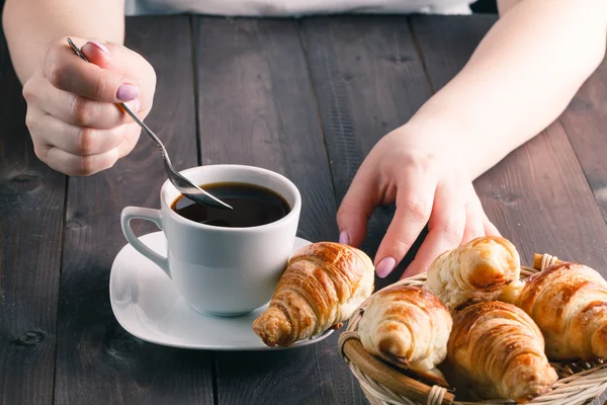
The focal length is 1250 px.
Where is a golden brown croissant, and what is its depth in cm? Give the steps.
Location: (316, 293)
Endpoints: (261, 338), (364, 253)
Size in pixels = √((364 − 261)² + (338 − 253)²) = 134 px
Actual size ≈ 8.0 cm
Depth = focal length × actual size / size in pixels = 1250 × 8.0 / 134 = 74.6 cm
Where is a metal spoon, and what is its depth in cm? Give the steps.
Location: (169, 167)
Endpoints: (68, 37), (215, 208)
Size in pixels = √((215 − 68)² + (208 − 37)²) = 225 px
Actual size ≈ 14.1 cm
Depth = focal length × actual size / size in pixels = 1250 × 14.1 / 225 = 78.3 cm
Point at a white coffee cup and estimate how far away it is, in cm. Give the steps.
Location: (222, 250)
Endpoints: (133, 246), (294, 240)
Size in pixels = √((294 − 133)² + (246 − 240)²) = 161 px
Actual size ≈ 9.9 cm
Depth = focal length × actual size / size in pixels = 1250 × 9.9 / 161 = 76.9 cm
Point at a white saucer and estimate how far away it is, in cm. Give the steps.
Location: (172, 313)
Endpoints: (109, 280), (322, 339)
Size in pixels = √((322 − 109)² + (339 − 280)²) = 221 px
Actual size ≈ 13.8 cm
Depth = focal length × actual size / size in pixels = 1250 × 13.8 / 221 = 78.1 cm
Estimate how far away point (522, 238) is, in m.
0.905
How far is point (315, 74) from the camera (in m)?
1.098
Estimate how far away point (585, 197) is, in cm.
96.1
